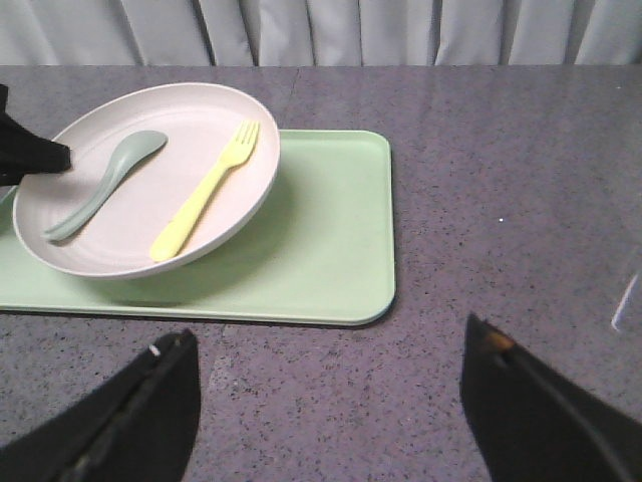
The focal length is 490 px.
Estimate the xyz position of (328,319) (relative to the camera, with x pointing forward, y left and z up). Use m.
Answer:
(0.360, -0.008, -0.066)

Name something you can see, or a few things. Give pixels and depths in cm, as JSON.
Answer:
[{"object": "plate", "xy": [150, 176], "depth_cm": 48.1}, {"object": "tray", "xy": [322, 251], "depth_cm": 42.7}]

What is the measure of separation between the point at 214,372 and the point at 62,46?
0.626 m

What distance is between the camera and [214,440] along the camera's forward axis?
0.311m

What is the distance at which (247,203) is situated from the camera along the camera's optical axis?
1.360 feet

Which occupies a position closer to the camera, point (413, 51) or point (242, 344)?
point (242, 344)

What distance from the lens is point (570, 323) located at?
364mm

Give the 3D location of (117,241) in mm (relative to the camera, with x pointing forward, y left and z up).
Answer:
(431, 174, -11)

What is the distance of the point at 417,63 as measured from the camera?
2.330 ft

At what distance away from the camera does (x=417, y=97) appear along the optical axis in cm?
63.5

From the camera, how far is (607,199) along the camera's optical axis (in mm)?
466

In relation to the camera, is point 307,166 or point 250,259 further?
point 307,166

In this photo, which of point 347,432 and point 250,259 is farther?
point 250,259

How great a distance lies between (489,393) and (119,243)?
1.277 feet

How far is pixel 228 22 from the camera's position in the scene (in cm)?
69.2

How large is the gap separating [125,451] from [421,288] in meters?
0.335

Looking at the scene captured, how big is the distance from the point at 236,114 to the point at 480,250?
0.869 feet

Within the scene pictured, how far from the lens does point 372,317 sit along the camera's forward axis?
0.360 metres
